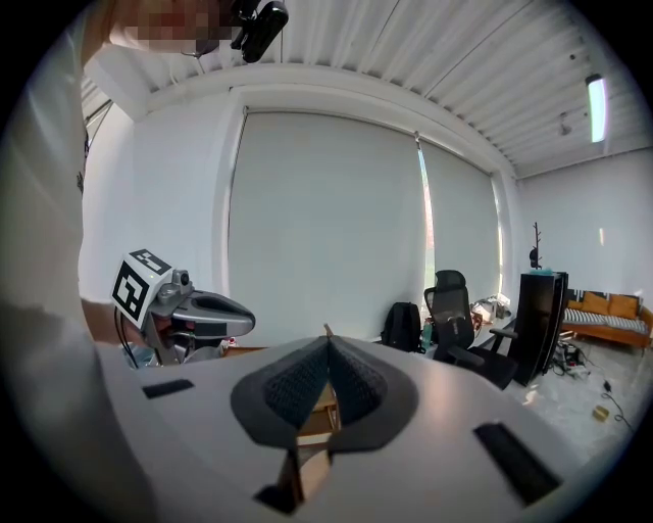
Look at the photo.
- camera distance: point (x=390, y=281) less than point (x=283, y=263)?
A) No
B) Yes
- A
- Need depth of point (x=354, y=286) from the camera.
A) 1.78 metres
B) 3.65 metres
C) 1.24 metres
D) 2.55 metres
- C
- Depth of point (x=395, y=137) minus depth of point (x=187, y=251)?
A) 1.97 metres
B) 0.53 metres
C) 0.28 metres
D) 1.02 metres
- B
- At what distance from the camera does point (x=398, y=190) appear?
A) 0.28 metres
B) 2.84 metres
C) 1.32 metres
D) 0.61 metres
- C
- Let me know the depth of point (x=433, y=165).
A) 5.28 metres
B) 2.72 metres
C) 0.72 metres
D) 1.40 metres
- D
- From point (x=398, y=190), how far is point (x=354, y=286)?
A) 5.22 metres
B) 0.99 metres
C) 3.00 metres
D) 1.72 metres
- B
